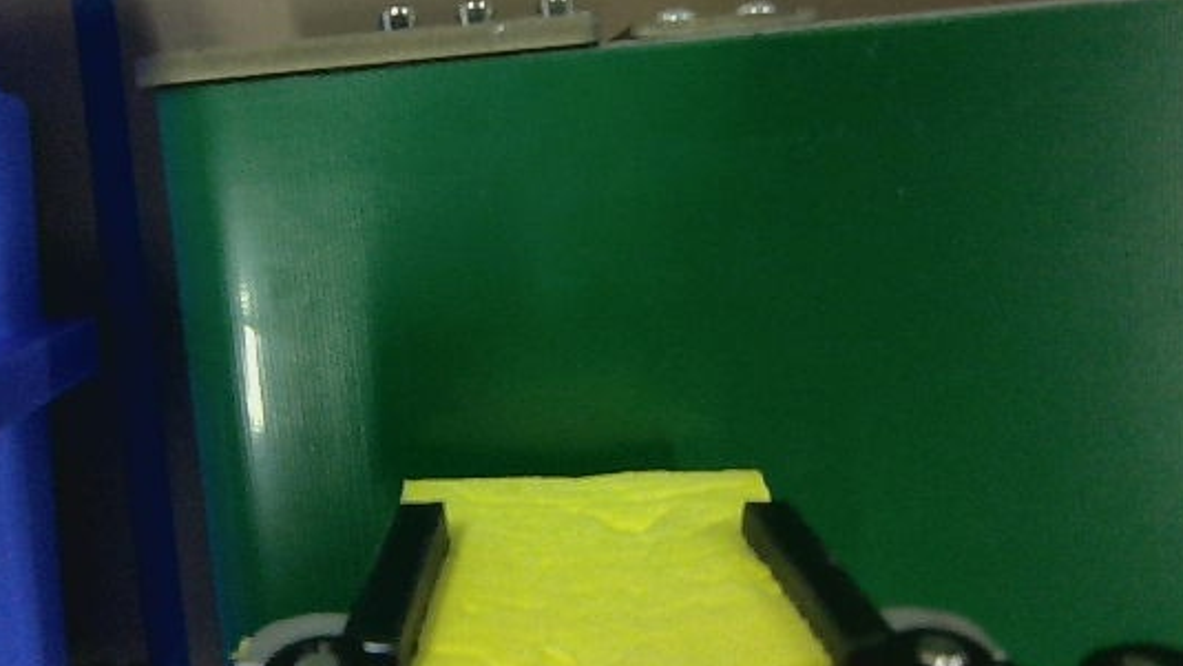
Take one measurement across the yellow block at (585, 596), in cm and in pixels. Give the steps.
Actual size: about 4.6 cm
Endpoints: (434, 596), (783, 596)
Size in the image = 783 - 434 = 349 px
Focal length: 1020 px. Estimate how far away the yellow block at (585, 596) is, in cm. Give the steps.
Distance = focal length * actual size / size in the image = 1020 * 4.6 / 349 = 13.4 cm
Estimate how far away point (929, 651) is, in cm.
11.6
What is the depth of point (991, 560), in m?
0.181
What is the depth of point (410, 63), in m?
0.175
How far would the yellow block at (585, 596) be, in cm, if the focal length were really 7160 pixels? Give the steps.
Distance = focal length * actual size / size in the image = 7160 * 4.6 / 349 = 94.4 cm
